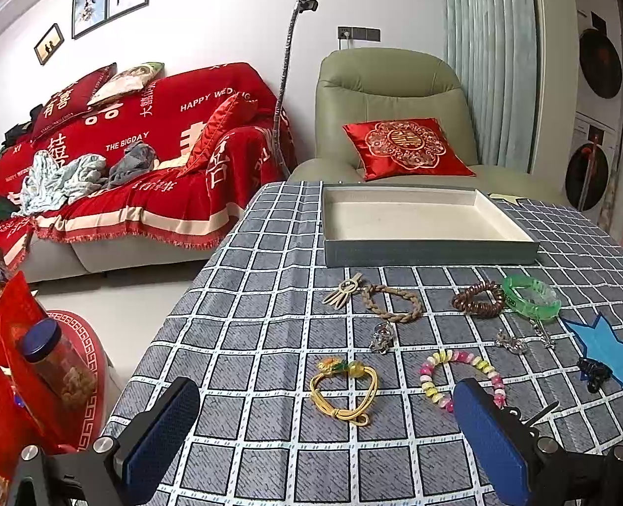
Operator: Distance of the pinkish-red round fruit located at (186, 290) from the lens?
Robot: This image doesn't seem to have a pinkish-red round fruit in it.
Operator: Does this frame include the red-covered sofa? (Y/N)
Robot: Y.
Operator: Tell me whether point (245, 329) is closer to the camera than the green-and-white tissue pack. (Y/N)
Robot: I don't see any green-and-white tissue pack in this image.
